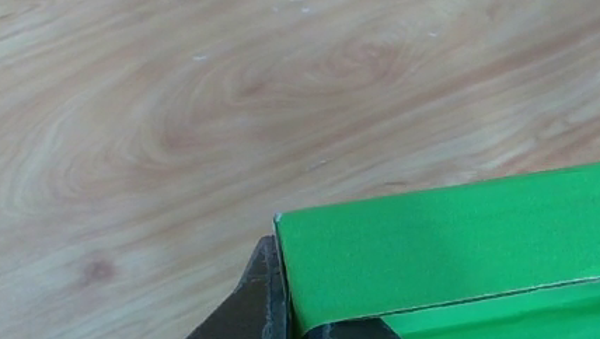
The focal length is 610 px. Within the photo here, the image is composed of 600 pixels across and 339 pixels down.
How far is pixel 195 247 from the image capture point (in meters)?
0.326

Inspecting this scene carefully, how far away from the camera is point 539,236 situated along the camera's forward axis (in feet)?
0.325

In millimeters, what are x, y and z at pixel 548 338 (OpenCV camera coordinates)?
(72, 49, 174)

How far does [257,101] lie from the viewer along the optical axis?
1.117 ft

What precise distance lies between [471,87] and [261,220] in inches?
6.14

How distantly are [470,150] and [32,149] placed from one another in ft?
0.819

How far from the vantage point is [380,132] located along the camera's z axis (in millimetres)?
359

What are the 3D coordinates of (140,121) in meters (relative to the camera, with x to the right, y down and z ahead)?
(-0.085, -0.026, 0.323)

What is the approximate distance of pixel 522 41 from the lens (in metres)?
0.389

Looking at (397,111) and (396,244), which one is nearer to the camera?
(396,244)

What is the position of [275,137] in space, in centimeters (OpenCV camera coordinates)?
(-1.4, -1.8, 34.2)

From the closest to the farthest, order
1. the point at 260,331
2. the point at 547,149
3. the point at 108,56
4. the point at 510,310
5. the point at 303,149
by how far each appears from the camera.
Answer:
the point at 260,331, the point at 510,310, the point at 108,56, the point at 303,149, the point at 547,149

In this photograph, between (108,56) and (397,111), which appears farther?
(397,111)

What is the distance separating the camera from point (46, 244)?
0.307 m

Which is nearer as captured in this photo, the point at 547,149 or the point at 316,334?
the point at 316,334

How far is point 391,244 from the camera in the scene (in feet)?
0.330

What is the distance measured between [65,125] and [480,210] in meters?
0.262

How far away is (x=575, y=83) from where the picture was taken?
397mm

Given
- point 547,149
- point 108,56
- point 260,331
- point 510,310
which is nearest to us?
point 260,331

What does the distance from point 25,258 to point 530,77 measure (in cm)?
31.6

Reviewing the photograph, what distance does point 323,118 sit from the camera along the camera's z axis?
1.148 feet

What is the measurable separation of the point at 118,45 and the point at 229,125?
7.2 centimetres

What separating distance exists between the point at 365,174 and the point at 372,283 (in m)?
0.259
